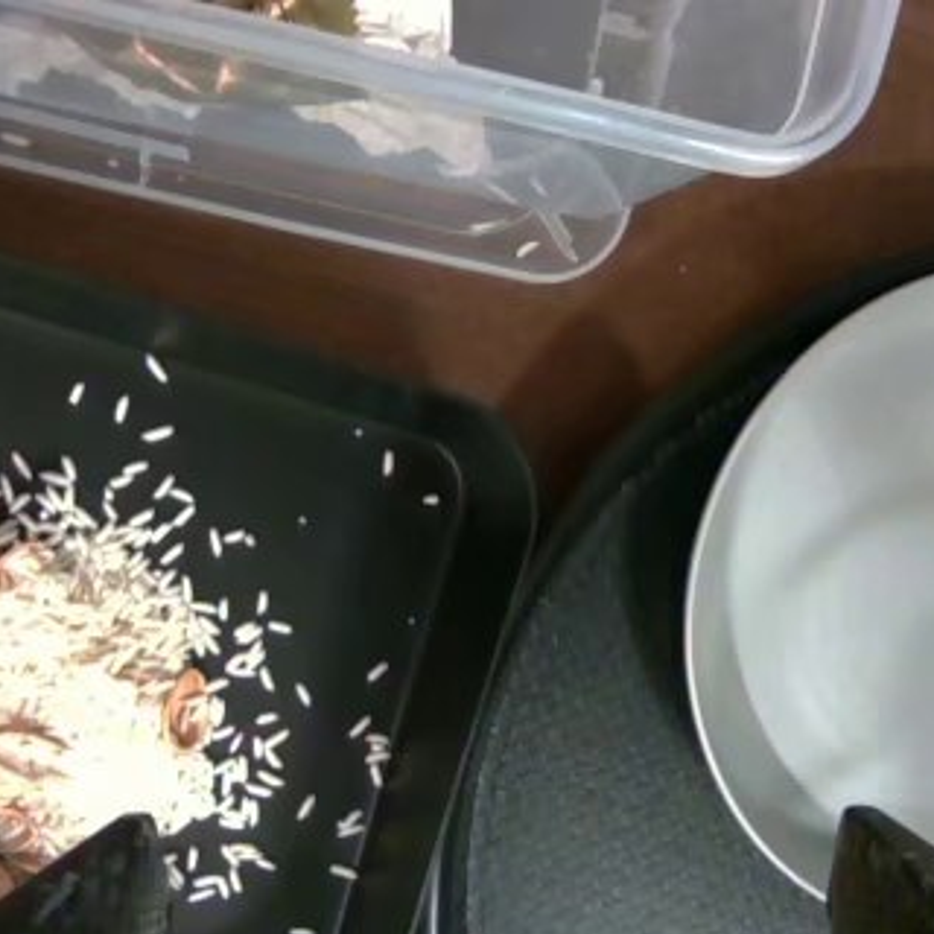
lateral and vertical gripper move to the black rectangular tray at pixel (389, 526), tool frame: 30 millimeters left, 36 millimeters down
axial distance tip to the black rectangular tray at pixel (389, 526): 150 millimeters
